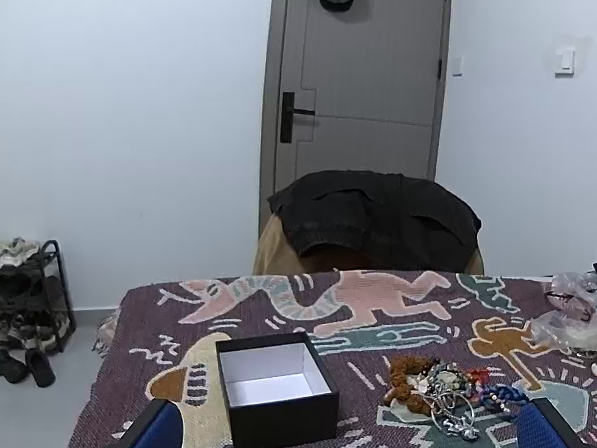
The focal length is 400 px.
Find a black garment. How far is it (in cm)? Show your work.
Pixel: (407, 223)
Opposite edges: (272, 210), (478, 230)
Apparent span = sqrt((478 - 272)^2 + (230 - 210)^2) = 207 px
Physical span: about 48.0 cm
Distance from the camera = focal length * physical span / apparent span = 400 * 48.0 / 207 = 92.8 cm
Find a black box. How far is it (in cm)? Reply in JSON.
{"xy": [298, 405], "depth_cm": 34.5}
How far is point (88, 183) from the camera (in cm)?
151.1
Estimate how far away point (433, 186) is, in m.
0.944
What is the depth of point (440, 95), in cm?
183.5
